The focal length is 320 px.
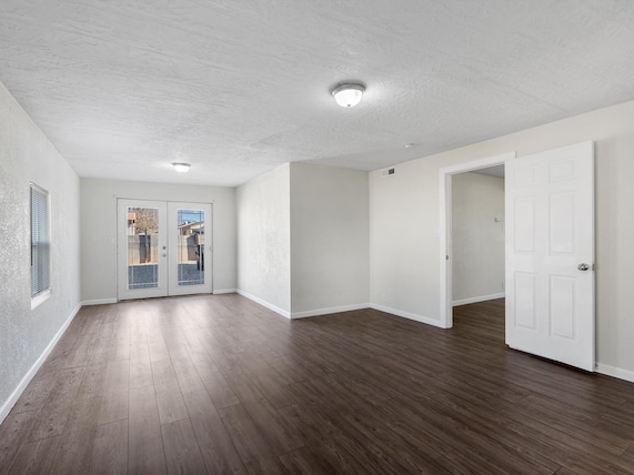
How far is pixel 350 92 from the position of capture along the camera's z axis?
2.52 metres

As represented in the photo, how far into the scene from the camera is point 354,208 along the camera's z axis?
5.82m

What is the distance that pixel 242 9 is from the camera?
5.52ft

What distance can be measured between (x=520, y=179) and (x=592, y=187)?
0.68m

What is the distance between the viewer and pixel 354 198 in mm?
5824

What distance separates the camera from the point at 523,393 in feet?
8.82

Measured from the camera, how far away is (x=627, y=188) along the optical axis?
9.61 feet

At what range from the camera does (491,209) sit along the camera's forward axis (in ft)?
21.9

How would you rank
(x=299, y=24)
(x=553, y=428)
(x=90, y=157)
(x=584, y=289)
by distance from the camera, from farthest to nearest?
(x=90, y=157)
(x=584, y=289)
(x=553, y=428)
(x=299, y=24)

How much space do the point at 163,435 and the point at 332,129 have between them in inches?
125

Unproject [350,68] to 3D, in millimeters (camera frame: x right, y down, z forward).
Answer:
(238, -1211, 2294)

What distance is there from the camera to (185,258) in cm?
733

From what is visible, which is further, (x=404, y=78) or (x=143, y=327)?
(x=143, y=327)

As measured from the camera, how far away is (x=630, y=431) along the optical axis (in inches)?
85.3

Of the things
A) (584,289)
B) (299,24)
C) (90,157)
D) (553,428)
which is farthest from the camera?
(90,157)

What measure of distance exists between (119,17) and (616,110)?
4049 mm

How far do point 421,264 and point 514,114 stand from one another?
2429 millimetres

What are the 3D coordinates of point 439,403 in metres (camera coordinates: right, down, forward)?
(0.96, 1.31, 2.53)

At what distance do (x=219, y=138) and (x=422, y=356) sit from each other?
11.3 feet

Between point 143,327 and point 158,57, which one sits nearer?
point 158,57

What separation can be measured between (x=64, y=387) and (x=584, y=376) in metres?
4.73

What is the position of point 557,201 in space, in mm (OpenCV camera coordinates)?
(2488, -373, 3324)

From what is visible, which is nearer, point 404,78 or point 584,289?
point 404,78
